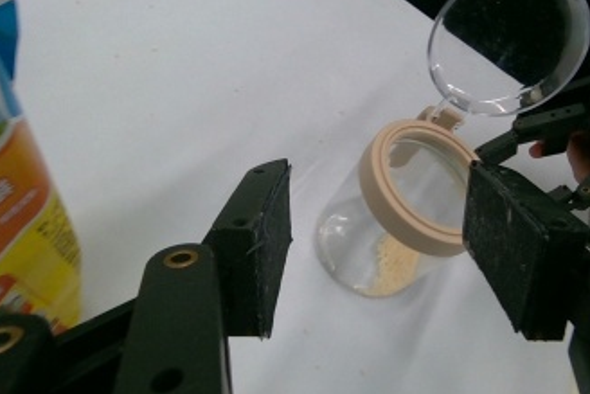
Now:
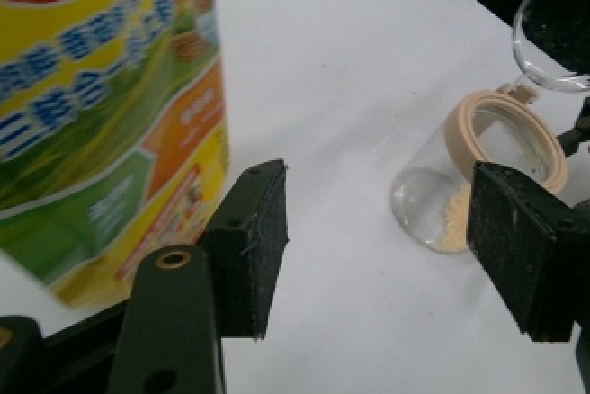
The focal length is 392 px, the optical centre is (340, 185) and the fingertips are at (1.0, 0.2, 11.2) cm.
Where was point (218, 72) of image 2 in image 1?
[17, 155]
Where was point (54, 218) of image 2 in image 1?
out of view
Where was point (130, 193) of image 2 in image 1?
out of view
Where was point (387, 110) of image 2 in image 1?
[312, 135]
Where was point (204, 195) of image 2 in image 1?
[34, 303]
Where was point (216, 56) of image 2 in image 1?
[1, 139]
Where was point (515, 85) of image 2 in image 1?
[438, 110]
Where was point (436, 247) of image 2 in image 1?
[367, 292]
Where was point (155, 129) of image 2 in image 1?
out of view
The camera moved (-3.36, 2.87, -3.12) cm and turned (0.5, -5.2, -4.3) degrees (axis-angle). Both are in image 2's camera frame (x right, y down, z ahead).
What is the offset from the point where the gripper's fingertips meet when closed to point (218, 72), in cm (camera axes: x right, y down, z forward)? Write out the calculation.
Same point in image 1: (17, 155)
Lens distortion: small
Corrected for the turn = (17, 155) rotated by (-0.5, 5.2, 4.3) degrees = (76, 139)
Parallax in x = 76 - 218 = -142 px
Pixels from centre = 76 - 340 = -264 px
Depth = (focal length * move right - pixels from centre * move ahead) / parallax = (392 * (-3.36) - (-264) * (-3.12)) / (-142) = (-1317.12 - 823.68) / (-142) = -2140.8 / (-142) = 15.1 cm
Right of the camera = (x - centre x) * depth / focal length = (218 - 340) * 15.1 / 392 = -4.7 cm
Down from the camera = (y - centre y) * depth / focal length = (72 - 185) * 15.1 / 392 = -4.4 cm
From the fingertips = (right, down, depth) - fingertips = (-4.7, -4.4, 15.1) - (1.0, 0.2, 11.2) = (-5.7, -4.6, 3.9) cm
Would the fingertips close on that exact spot? no
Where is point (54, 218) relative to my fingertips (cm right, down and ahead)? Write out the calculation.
Same point in image 1: out of view, so can't triangulate
Estimated depth ≈ 9.4 cm
Right of the camera = (x - centre x) * depth / focal length = (54 - 340) * 9.4 / 392 = -6.9 cm
Down from the camera = (y - centre y) * depth / focal length = (218 - 185) * 9.4 / 392 = 0.8 cm
From the fingertips = (right, down, depth) - fingertips = (-6.9, 0.8, 9.4) - (1.0, 0.2, 11.2) = (-7.9, 0.6, -1.8) cm
Would the fingertips close on that exact spot? no
